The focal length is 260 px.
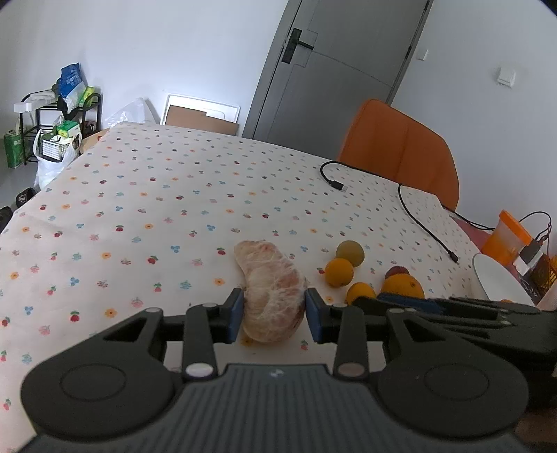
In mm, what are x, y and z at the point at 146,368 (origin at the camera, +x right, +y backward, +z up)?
(-34, -55, -35)

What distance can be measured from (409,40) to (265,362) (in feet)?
6.247

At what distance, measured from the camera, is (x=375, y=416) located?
42mm

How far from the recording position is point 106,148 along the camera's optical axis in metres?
0.266

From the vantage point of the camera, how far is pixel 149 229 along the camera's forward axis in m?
0.192

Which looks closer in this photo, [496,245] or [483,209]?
[496,245]

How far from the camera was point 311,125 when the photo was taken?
153.1cm

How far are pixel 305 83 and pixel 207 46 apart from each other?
2.030 ft

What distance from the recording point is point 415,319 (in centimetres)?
8.5

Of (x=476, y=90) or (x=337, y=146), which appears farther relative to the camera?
(x=337, y=146)

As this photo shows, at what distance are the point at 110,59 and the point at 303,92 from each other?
4.038ft

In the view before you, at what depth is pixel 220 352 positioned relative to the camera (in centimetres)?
13.7

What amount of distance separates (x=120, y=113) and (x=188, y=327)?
1.504 metres

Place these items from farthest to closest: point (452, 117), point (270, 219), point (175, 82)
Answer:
point (175, 82) > point (452, 117) > point (270, 219)

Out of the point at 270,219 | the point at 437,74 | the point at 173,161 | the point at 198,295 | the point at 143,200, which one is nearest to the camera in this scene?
the point at 198,295

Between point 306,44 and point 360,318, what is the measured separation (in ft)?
5.166

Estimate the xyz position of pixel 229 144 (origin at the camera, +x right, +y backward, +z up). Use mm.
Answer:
(-72, -379, 137)

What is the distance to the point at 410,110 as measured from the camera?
1.282 metres

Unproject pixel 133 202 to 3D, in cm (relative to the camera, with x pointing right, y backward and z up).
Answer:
(-13.1, -21.0, 2.8)

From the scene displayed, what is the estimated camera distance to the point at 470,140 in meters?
0.872

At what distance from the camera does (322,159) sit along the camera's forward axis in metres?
0.459

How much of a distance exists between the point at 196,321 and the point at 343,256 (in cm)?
16.9

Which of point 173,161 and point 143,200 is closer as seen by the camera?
point 143,200
